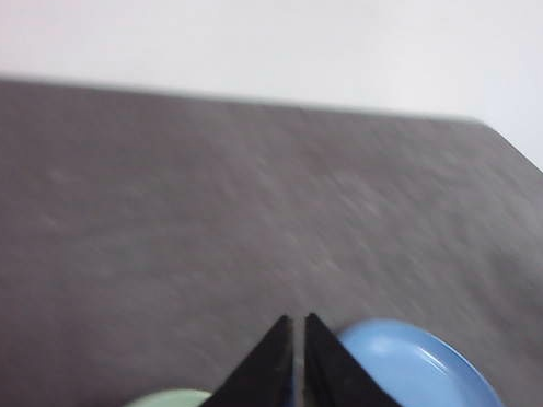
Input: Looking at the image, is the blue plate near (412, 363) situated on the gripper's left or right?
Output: right
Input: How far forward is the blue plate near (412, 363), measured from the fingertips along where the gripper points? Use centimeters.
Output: about 32.3 centimeters
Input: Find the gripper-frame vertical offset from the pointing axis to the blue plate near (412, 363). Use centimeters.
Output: 25.8 centimeters down
